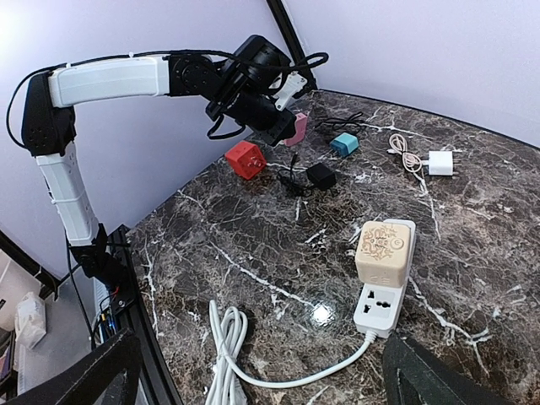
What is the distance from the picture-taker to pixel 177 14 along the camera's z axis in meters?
0.609

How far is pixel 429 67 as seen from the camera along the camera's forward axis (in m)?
0.492

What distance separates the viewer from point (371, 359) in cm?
28.9

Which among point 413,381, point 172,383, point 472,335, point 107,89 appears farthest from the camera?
point 172,383

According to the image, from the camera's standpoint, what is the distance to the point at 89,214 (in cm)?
47.0

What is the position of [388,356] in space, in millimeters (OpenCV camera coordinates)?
(46, 56, 89)

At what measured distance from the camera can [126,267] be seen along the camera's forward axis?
0.590 m

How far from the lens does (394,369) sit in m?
0.083

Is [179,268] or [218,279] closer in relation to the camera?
[218,279]

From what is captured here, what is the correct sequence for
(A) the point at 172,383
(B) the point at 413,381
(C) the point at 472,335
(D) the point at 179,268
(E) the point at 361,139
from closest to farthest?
(B) the point at 413,381, (C) the point at 472,335, (A) the point at 172,383, (D) the point at 179,268, (E) the point at 361,139

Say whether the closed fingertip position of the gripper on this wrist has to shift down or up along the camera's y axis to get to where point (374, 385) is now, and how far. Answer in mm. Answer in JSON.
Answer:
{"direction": "down", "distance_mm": 153}

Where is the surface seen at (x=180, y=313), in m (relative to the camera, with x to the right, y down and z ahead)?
(-0.138, 0.187, 0.456)

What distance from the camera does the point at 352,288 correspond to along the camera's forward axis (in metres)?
0.366

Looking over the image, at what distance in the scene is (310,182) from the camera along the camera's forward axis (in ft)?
1.814

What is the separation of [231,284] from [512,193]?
0.479 meters

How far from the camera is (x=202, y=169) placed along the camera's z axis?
82.2cm

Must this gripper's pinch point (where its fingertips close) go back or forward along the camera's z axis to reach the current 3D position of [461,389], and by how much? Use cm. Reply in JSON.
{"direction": "back", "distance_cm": 4.2}

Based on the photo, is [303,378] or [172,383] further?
[172,383]

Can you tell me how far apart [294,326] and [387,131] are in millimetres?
436

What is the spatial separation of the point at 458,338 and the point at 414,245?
14.6 cm

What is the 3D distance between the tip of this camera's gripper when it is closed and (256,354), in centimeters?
30.2

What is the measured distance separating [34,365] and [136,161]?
618mm

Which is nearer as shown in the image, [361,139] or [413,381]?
[413,381]

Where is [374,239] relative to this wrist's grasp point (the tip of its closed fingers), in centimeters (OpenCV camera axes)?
(12.2, -1.3, 20.5)

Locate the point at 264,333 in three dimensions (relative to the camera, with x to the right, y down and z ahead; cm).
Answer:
(0.3, 17.9, 37.2)

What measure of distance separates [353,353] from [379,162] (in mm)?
348

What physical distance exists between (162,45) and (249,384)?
2.425 ft
